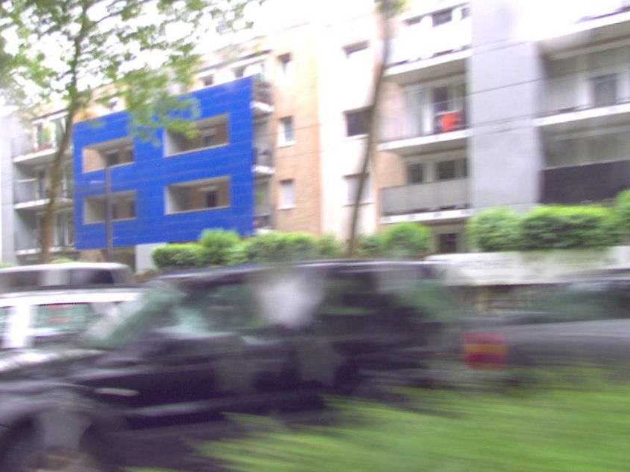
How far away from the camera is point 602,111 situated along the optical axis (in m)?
26.3

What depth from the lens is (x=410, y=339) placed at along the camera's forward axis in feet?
18.0

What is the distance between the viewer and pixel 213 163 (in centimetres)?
3528

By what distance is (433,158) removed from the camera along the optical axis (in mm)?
29943

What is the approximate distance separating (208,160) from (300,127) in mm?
4572

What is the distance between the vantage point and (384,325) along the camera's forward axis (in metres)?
5.33

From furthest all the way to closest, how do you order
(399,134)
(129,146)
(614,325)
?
(129,146), (399,134), (614,325)

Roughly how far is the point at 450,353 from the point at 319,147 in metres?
27.9

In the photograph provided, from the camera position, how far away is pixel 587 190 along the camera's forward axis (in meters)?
21.7

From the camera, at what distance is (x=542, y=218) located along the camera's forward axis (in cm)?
2218

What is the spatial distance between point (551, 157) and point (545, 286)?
737 inches

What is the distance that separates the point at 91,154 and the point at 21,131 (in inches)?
235

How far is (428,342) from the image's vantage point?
18.3 ft

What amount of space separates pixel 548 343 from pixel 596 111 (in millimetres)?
20583

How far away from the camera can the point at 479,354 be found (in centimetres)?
578

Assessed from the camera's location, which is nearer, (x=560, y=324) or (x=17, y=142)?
(x=560, y=324)

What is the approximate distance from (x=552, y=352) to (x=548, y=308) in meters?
0.44

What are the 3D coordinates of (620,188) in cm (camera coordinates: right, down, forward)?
(815, -118, 2119)

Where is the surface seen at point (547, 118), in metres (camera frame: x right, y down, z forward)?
(7.84, -3.83, 26.81)

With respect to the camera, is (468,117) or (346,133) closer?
(468,117)

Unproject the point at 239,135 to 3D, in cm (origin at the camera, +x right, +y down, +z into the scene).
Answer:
(-346, -433, 3346)

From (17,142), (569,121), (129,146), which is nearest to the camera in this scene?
(569,121)

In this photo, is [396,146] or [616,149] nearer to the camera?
[616,149]
